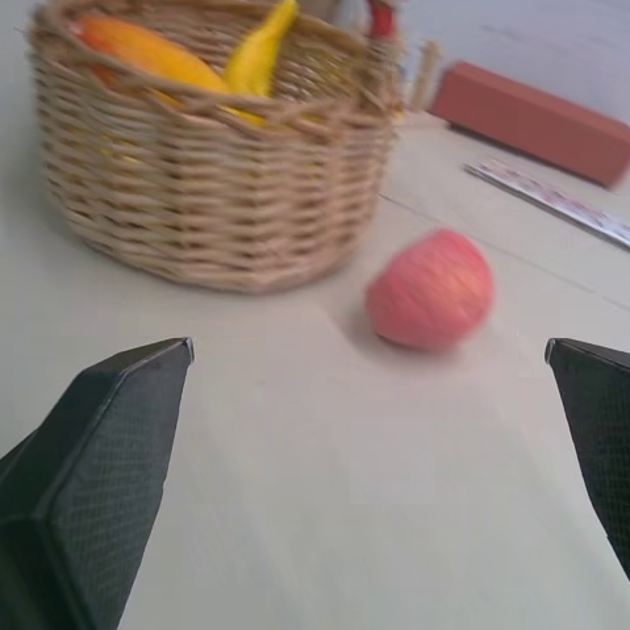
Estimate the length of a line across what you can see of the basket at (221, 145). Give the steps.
Physical span ≈ 17.1 cm
Edge pixels: (42, 145), (389, 145)
Span in pixels = 389 − 42 = 347 px
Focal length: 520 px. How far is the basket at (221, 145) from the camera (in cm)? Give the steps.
Depth = focal length × physical span / span in pixels = 520 × 17.1 / 347 = 25.6 cm
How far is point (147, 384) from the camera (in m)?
0.081
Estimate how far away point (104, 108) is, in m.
0.221
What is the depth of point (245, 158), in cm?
22.6
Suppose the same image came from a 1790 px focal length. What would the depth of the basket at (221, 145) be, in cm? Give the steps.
Depth = focal length × physical span / span in pixels = 1790 × 17.1 / 347 = 88.2 cm
